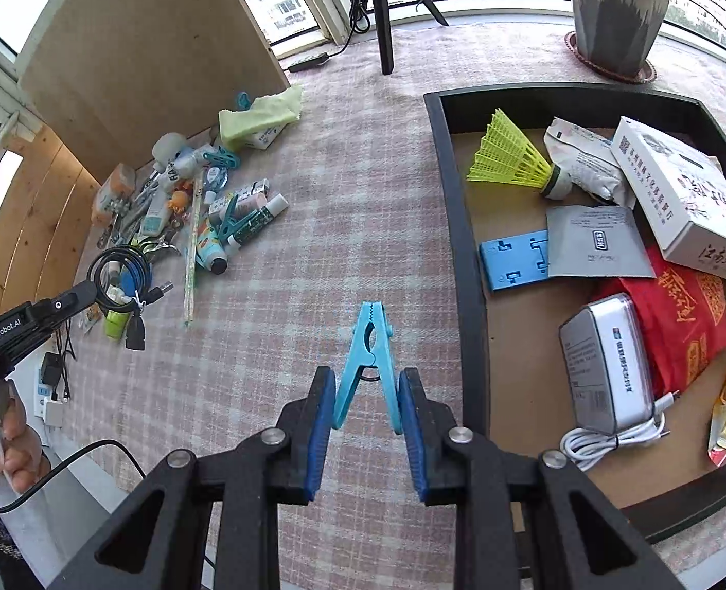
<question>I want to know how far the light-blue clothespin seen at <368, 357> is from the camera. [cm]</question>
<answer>It's roughly 12.0 centimeters from the lens.</answer>
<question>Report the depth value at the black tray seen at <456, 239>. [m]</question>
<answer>0.181 meters, roughly.</answer>
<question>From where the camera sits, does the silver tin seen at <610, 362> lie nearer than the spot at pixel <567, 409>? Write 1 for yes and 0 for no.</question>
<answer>1</answer>
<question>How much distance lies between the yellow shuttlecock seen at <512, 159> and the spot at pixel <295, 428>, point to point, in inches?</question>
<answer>My estimate is 8.8 inches.</answer>
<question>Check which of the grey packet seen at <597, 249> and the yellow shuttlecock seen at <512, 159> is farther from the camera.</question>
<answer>The yellow shuttlecock is deeper.</answer>
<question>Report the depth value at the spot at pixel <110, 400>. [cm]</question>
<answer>32.5 centimeters from the camera.</answer>
